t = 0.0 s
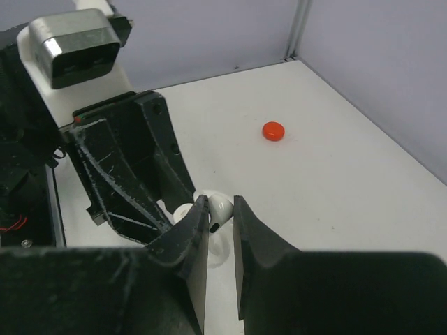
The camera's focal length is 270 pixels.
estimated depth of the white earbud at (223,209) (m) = 0.142
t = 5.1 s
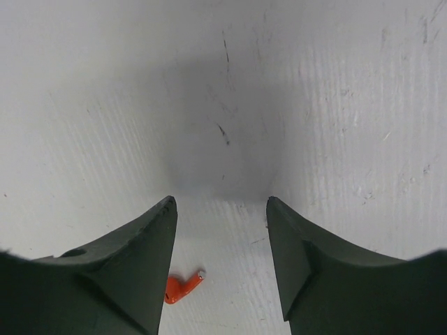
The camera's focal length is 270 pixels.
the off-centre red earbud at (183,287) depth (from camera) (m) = 0.180
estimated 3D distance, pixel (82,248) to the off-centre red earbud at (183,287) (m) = 0.115
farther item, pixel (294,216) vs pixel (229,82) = pixel (229,82)
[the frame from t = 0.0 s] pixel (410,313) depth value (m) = 0.030
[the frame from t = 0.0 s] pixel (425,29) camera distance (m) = 0.525
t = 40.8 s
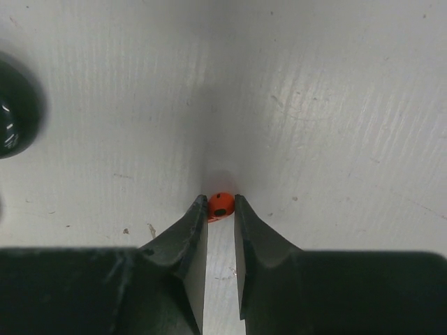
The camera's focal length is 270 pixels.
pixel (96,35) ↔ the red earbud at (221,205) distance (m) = 0.101
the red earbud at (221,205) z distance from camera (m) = 0.145
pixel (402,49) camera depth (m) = 0.122
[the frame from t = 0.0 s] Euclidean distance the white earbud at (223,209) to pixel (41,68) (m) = 0.139
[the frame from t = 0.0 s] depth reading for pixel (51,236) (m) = 0.412
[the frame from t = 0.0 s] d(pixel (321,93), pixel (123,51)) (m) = 0.514
